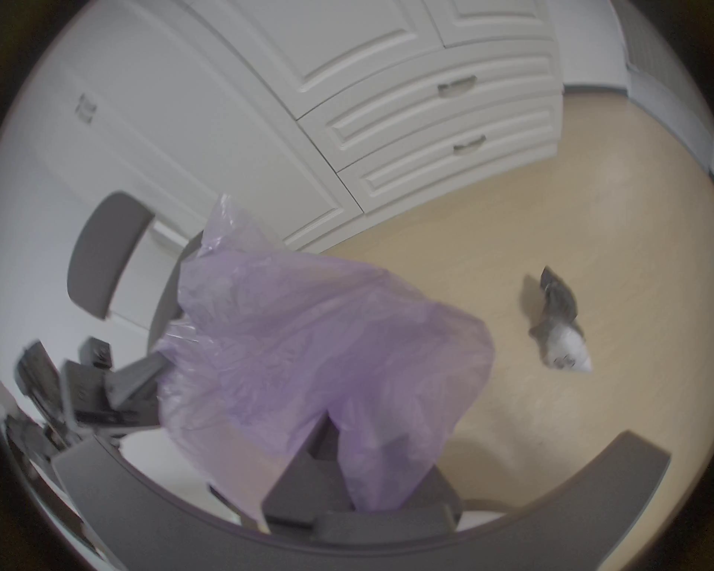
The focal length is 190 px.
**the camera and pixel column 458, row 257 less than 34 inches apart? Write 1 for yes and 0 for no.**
1

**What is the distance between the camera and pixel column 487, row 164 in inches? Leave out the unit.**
19.8

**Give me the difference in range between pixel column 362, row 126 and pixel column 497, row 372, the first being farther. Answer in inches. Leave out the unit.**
2.5

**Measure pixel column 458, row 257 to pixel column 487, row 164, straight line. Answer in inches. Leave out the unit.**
14.2

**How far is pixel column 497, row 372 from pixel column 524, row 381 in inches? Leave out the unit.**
2.5

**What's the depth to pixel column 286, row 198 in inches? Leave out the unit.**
22.0

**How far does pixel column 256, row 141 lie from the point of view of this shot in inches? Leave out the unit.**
15.5

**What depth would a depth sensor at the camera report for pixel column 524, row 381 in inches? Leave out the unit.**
11.8

